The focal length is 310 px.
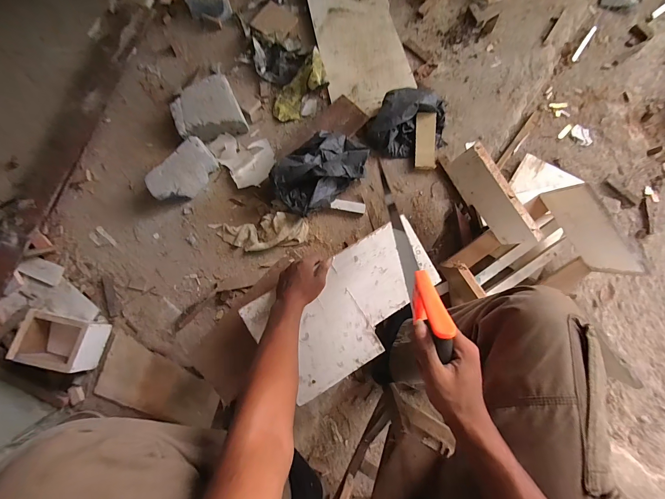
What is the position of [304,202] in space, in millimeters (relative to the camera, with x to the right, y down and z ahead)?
(-82, -135, 903)

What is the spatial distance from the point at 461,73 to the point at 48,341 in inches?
57.47

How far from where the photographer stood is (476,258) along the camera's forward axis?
33.76 inches

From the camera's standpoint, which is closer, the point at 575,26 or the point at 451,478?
the point at 451,478

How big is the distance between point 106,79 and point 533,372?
1.42m

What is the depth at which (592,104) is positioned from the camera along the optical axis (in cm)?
97.0

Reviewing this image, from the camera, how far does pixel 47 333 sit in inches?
33.88

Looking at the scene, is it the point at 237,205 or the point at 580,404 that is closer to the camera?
the point at 580,404

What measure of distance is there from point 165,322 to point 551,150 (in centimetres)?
126.6

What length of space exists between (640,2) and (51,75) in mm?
2054

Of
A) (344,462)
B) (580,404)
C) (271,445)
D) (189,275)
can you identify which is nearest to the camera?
(271,445)

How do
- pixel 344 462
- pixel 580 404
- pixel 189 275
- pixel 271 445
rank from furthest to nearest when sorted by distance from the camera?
pixel 189 275
pixel 344 462
pixel 580 404
pixel 271 445

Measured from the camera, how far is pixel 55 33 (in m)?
1.13

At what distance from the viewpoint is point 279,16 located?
1074 millimetres

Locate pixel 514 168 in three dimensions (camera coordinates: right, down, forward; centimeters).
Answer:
(55.7, -24.8, 95.3)

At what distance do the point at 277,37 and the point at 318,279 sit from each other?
0.91 meters

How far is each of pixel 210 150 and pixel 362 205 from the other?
0.52 m

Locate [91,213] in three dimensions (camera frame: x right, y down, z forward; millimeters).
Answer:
(-778, -116, 1003)

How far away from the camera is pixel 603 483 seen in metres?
0.32

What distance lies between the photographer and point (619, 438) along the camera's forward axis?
80.3 cm

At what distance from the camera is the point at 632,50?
992mm

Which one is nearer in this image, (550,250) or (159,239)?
(550,250)

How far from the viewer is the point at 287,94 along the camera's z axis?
39.59 inches
